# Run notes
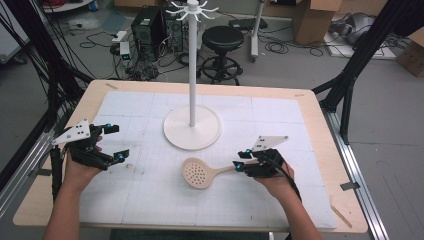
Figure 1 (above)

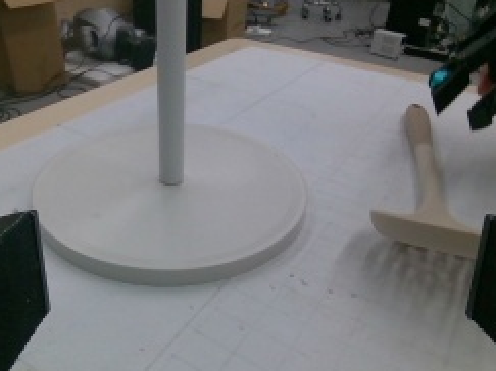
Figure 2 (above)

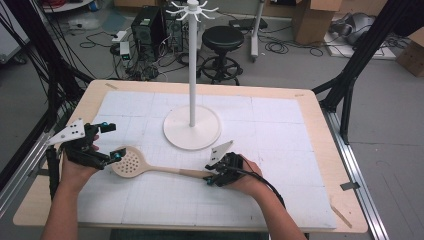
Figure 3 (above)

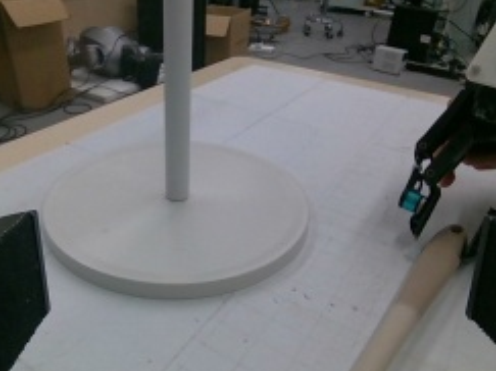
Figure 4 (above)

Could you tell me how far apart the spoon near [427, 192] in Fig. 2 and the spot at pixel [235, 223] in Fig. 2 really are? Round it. 16cm
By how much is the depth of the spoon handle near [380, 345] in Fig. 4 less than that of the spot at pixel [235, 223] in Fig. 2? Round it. 5cm
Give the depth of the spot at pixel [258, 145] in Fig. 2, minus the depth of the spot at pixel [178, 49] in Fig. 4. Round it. 12cm
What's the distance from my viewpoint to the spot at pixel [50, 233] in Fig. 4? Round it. 29cm
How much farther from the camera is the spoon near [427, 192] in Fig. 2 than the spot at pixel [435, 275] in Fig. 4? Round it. 6cm
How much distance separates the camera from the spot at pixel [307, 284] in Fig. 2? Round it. 27cm
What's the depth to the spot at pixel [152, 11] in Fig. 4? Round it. 287cm
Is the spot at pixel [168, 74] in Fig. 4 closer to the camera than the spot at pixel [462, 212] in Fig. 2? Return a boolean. True
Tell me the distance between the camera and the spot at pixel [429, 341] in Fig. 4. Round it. 26cm
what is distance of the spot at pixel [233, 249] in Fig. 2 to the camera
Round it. 28cm
